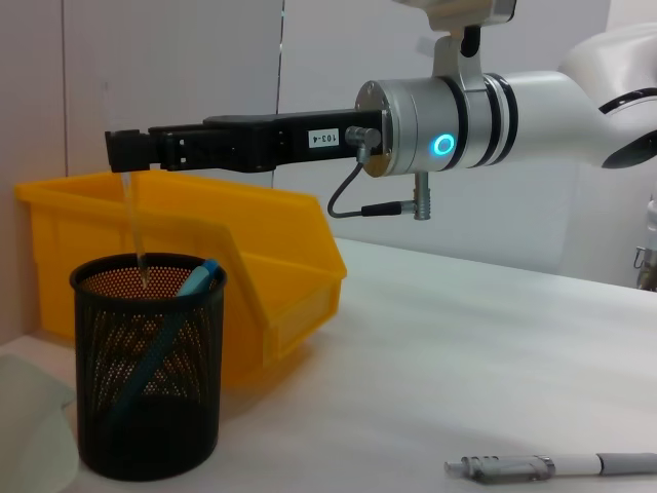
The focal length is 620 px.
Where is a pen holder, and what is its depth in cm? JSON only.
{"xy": [149, 411], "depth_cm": 32.7}
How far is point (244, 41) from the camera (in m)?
0.753
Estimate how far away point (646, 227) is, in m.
2.275
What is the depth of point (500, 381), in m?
0.490
